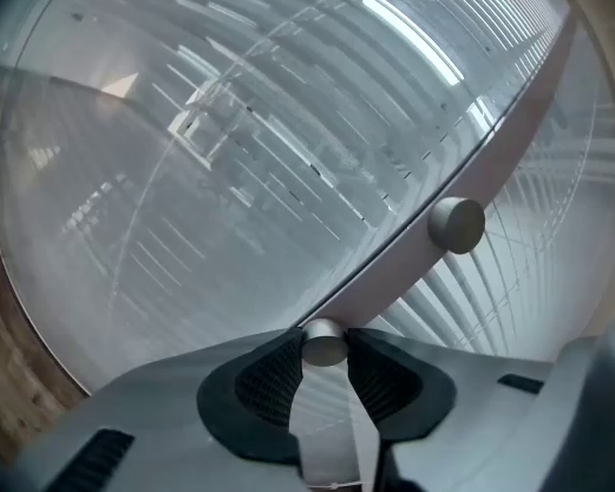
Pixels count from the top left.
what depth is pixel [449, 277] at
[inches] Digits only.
5.5
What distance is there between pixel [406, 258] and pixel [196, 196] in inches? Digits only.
5.9
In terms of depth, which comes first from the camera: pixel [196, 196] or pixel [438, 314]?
pixel [196, 196]
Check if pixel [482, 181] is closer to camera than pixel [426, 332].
yes
